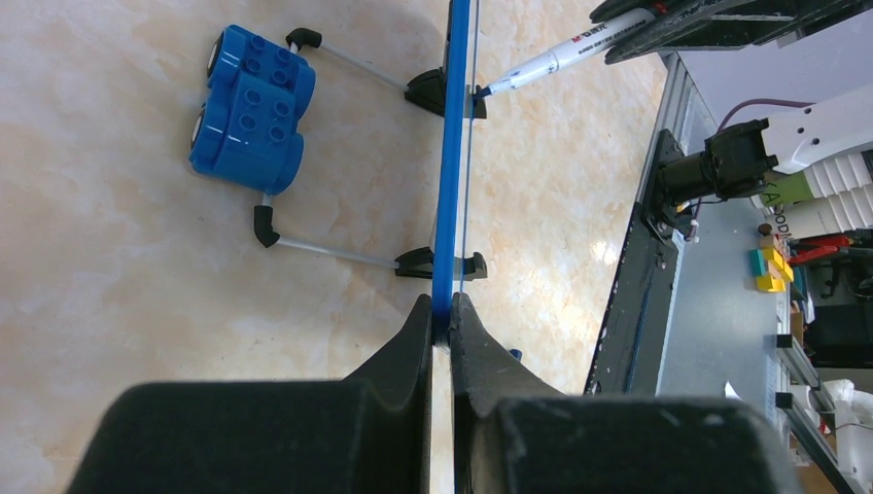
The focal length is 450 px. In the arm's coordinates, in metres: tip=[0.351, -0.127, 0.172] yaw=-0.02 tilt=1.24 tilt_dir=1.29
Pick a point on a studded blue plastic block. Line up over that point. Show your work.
Studded blue plastic block: pixel (246, 141)
Where the gripper would land: (289, 336)
Error right in the picture ≈ -0.048 m
Error up in the picture ≈ 0.096 m
Picture right, in the arm's axes = (cos(yaw), sin(yaw)) = (cos(-0.02), sin(-0.02)) = (1.000, -0.020)
Picture up, in the arm's axes = (-sin(yaw), cos(yaw)) = (0.020, 1.000)
Move = error right × picture right + error up × picture up = -0.048 × (1.000, -0.020) + 0.096 × (0.020, 1.000) = (-0.046, 0.097) m
New position = tip + move = (0.351, -0.127) + (-0.046, 0.097) = (0.305, -0.030) m
Distance to move = √((-0.046)² + 0.097²) = 0.107 m
Lined up already (within 0.02 m)? 0.107 ≥ 0.02, so no
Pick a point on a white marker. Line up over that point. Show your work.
White marker: pixel (601, 36)
Where the gripper would land: (289, 336)
Error right in the picture ≈ 0.049 m
Error up in the picture ≈ 0.107 m
Picture right, in the arm's axes = (cos(yaw), sin(yaw)) = (cos(-0.02), sin(-0.02)) = (1.000, -0.020)
Picture up, in the arm's axes = (-sin(yaw), cos(yaw)) = (0.020, 1.000)
Move = error right × picture right + error up × picture up = 0.049 × (1.000, -0.020) + 0.107 × (0.020, 1.000) = (0.051, 0.106) m
New position = tip + move = (0.351, -0.127) + (0.051, 0.106) = (0.402, -0.021) m
Distance to move = √(0.051² + 0.106²) = 0.118 m
Lined up already (within 0.02 m)? 0.118 ≥ 0.02, so no
